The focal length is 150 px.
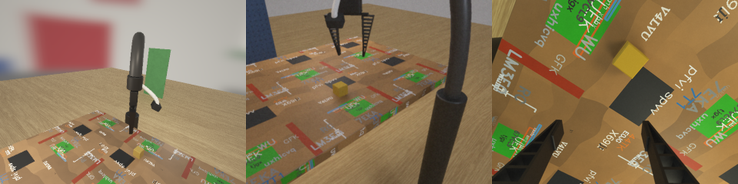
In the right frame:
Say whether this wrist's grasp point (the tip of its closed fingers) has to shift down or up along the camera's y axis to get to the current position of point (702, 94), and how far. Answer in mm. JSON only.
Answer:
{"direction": "up", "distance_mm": 28}

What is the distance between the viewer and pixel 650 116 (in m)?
0.258

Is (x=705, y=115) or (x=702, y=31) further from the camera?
(x=705, y=115)

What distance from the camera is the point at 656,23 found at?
199 millimetres

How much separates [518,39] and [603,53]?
12.2cm

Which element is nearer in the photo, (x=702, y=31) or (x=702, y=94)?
(x=702, y=31)

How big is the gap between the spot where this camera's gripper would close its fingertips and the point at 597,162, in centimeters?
21.3

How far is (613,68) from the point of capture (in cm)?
22.6

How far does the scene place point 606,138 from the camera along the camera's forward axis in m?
0.281

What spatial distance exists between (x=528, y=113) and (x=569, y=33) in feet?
0.529

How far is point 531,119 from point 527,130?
0.094 ft

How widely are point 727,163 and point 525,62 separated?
415mm

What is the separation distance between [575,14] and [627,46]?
8.6 cm

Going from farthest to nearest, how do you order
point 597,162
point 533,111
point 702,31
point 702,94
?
point 597,162 → point 533,111 → point 702,94 → point 702,31

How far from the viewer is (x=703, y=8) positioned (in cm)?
19.0

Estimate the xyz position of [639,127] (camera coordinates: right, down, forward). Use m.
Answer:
(0.044, 0.064, 0.269)

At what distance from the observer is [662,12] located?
0.636 feet

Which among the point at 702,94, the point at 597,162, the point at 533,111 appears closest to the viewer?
the point at 702,94

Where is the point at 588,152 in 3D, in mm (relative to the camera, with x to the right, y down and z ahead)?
(-53, 122, 297)

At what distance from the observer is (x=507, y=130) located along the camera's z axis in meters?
0.281

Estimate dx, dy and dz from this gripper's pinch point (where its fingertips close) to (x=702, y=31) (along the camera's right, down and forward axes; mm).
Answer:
(130, -113, 70)

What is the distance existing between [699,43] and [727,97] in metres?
0.105

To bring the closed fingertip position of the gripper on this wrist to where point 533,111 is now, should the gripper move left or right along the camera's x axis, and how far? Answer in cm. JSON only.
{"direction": "left", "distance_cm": 13.3}

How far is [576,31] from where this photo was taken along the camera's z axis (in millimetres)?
206

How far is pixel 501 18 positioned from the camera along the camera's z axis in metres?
0.833

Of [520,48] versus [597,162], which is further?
[597,162]

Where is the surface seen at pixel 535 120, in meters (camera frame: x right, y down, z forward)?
(-0.145, 0.053, 0.270)
